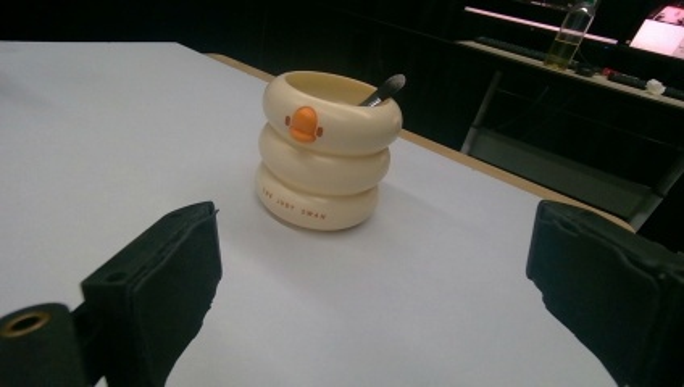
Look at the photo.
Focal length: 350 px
**Question:** I'm about to grab the cup. How wide is it?
**Answer:** About 3.8 inches

**Question:** Quick one: depth of the cup?
**Answer:** About 8.7 inches

**Question:** Not the pixel distance, the real one: how far is the cup @ (x=326, y=137) from the makeup brush @ (x=392, y=84)?
**Answer:** About 3.0 inches

**Question:** Looking at this photo, what's the depth of the bottle @ (x=578, y=20)?
**Answer:** About 44.0 inches

